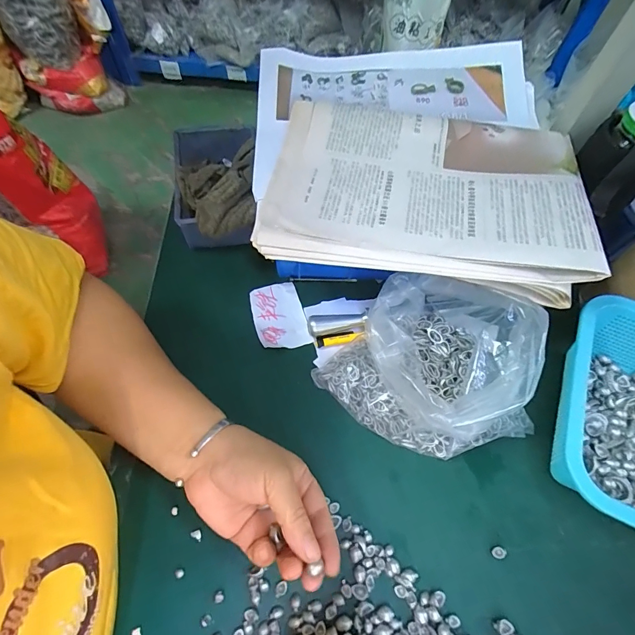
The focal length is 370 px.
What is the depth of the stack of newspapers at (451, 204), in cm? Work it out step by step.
Opposite edges: (258, 202), (607, 263)
Actual size: about 32.2 cm
Size in pixels = sqrt((607 - 258)^2 + (263 - 202)^2) = 354 px
Depth = focal length * actual size / size in pixels = 370 * 32.2 / 354 = 33.7 cm
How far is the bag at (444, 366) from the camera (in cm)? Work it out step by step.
Opposite edges: (311, 372), (542, 372)
Actual size: about 20.6 cm
Size in pixels = 542 - 311 = 231 px
Depth = focal length * actual size / size in pixels = 370 * 20.6 / 231 = 33.0 cm
